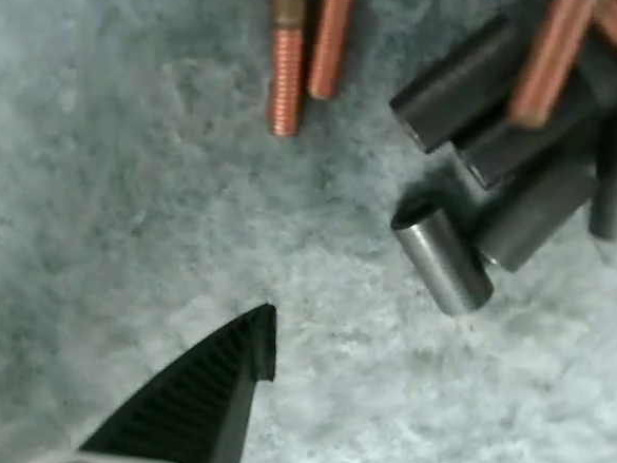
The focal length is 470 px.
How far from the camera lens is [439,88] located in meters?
0.122

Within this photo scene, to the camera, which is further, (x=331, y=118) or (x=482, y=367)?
(x=482, y=367)

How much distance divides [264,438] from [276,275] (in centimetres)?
6.9

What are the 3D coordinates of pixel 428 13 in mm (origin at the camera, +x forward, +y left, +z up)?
(123, -31, 57)

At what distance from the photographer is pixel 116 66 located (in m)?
0.128

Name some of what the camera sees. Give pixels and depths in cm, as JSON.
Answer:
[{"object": "sleeves", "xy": [529, 213], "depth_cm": 13.6}]

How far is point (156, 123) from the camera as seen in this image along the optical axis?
134 mm

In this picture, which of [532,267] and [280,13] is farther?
[532,267]

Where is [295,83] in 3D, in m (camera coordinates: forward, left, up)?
(0.126, 0.003, 0.039)

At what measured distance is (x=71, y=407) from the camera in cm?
17.1

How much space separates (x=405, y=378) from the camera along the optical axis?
0.171 m

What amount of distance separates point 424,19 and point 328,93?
0.031 meters

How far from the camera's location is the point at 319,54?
0.123 m

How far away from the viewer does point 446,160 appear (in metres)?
0.140

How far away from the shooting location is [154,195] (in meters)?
0.141

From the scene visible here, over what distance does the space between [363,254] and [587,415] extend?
4.45 inches

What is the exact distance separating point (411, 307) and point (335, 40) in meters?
0.088

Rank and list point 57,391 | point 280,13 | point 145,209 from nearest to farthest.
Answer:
point 280,13 → point 145,209 → point 57,391
